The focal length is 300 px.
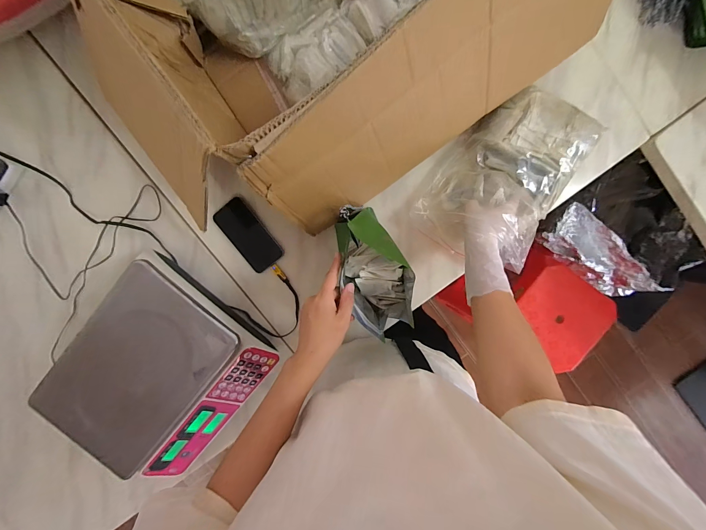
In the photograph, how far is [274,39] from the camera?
0.514 metres

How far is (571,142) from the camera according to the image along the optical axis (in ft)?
1.640

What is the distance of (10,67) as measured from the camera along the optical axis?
563 millimetres

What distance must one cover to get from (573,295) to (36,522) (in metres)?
1.426

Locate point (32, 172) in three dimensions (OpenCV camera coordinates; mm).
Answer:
(-614, -177, 579)

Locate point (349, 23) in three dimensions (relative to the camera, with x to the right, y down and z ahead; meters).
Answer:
(-0.006, -0.383, 0.482)

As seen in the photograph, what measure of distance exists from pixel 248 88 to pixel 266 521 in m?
0.627

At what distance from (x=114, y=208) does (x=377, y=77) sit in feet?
1.835

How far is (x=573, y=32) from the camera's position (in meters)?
0.449

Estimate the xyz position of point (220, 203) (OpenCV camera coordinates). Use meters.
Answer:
(-0.264, -0.122, 0.602)

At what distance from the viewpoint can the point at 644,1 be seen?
1.745 feet

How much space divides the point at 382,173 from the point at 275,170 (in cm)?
18.5

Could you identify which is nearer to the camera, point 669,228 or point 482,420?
point 482,420

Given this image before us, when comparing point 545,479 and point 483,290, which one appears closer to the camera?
point 545,479

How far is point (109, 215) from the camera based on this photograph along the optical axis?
0.592 meters

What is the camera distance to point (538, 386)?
1.041ft

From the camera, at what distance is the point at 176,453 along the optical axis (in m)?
0.579

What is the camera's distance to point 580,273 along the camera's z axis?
38.17 inches

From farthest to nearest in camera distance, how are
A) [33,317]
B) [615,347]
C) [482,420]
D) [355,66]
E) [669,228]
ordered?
[615,347] → [669,228] → [33,317] → [355,66] → [482,420]

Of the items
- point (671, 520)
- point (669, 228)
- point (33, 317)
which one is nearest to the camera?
point (671, 520)

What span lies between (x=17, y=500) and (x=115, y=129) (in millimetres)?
817

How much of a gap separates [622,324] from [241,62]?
1723mm

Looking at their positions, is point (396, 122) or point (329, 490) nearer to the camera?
point (329, 490)
